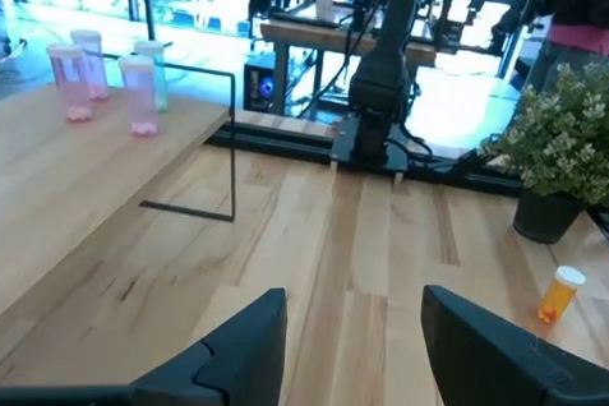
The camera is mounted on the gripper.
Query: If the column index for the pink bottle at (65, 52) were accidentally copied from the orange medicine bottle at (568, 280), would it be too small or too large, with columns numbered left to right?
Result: too large
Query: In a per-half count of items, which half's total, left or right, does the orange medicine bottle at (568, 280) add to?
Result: right
